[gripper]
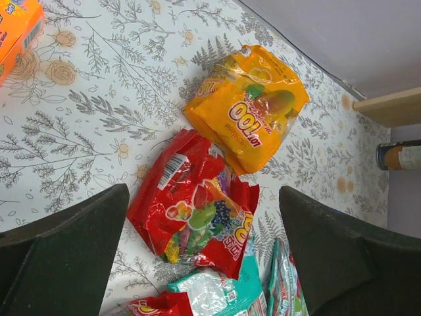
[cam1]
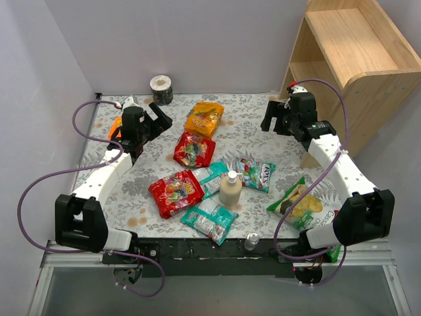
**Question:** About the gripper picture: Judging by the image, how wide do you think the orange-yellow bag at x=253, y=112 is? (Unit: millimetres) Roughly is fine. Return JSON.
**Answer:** {"answer_mm": 138}

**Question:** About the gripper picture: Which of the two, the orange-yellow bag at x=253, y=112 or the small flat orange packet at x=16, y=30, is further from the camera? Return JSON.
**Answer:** {"answer": "orange-yellow bag"}

